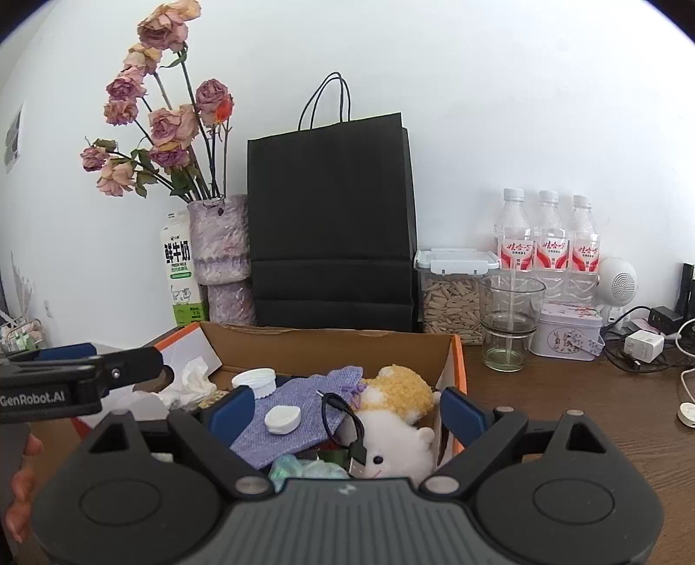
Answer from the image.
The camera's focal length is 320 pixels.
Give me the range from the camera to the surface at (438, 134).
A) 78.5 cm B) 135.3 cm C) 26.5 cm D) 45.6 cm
D
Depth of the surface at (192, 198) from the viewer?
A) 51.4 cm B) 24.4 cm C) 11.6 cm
A
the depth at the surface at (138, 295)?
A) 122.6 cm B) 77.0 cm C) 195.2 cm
B
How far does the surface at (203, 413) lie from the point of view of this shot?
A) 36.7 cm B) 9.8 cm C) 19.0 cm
B
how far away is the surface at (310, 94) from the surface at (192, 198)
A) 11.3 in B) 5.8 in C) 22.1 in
A
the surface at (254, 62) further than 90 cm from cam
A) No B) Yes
A
